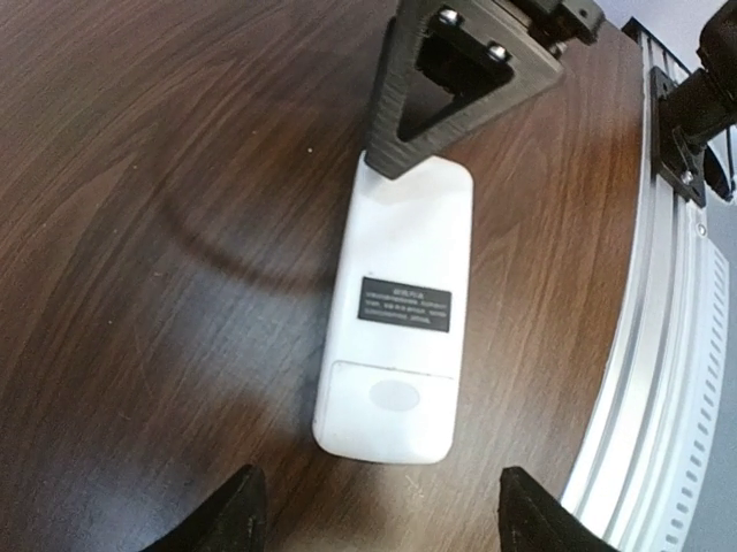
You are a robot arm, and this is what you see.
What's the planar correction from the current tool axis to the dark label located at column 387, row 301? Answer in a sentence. The gripper should go 0.2 cm right and 2.0 cm up.
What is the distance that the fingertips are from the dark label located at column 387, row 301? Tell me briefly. 7.3 cm, roughly.
